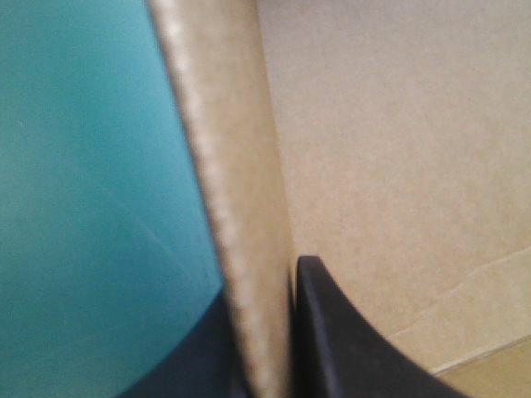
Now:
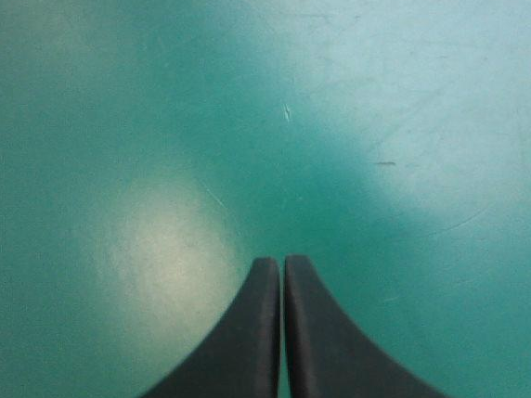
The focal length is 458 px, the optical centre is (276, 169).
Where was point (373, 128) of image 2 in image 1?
out of view
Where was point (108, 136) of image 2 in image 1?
out of view
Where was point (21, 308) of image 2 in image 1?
out of view
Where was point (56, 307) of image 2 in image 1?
out of view
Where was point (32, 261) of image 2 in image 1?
out of view
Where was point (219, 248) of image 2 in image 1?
out of view
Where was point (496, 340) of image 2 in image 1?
out of view
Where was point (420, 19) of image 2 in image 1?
out of view
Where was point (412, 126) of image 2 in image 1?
out of view
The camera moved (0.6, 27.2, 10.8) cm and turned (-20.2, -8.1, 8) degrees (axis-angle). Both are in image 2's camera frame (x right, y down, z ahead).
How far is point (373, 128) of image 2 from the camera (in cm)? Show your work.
Same point in image 1: out of view, so can't triangulate
Depth: about 22.2 cm
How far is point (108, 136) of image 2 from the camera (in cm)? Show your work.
Same point in image 1: out of view, so can't triangulate
Depth: about 24.2 cm
